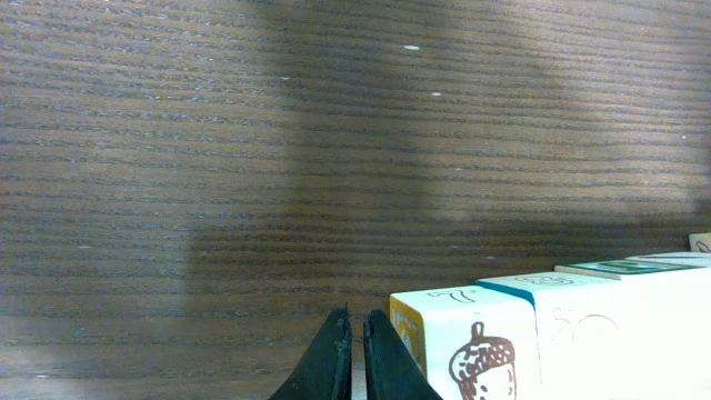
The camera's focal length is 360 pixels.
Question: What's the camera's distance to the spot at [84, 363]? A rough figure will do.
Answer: 4 inches.

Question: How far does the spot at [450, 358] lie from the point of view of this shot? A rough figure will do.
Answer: 3 inches.

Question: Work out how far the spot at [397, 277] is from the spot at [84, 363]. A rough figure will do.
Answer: 4 inches.

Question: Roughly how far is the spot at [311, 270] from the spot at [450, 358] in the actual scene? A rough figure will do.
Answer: 2 inches.

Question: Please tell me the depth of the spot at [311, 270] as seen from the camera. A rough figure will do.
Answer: 4 inches.

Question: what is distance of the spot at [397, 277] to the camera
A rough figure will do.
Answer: 5 inches.

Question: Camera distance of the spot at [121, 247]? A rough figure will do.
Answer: 4 inches.

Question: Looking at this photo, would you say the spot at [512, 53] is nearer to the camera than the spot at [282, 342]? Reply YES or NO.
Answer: NO.

